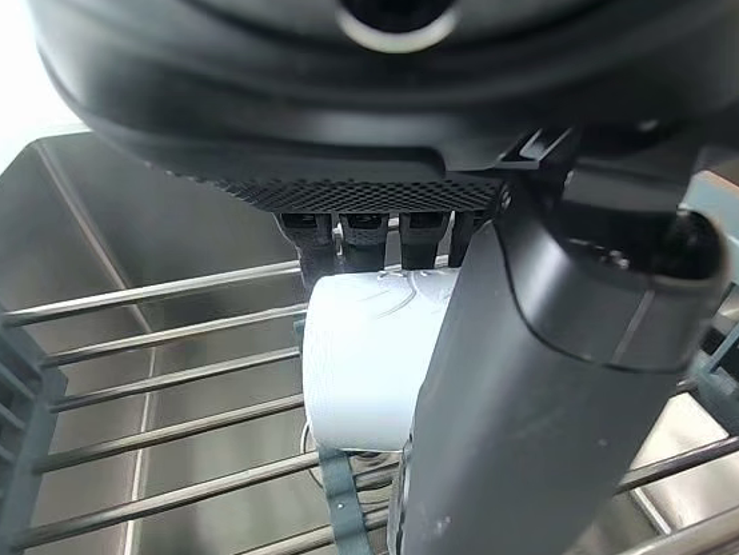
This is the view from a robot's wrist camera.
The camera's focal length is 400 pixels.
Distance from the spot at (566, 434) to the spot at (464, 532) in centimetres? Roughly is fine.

3 centimeters

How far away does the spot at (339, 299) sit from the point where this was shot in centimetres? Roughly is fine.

13 centimeters

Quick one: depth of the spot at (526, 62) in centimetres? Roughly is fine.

4 centimeters

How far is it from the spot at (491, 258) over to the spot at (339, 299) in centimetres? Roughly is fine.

8 centimeters

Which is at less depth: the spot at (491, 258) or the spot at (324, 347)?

The spot at (491, 258)

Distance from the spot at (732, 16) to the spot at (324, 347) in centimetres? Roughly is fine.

11 centimeters

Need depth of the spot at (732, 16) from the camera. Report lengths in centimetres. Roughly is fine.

4 centimeters

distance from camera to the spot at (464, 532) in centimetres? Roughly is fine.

8 centimeters

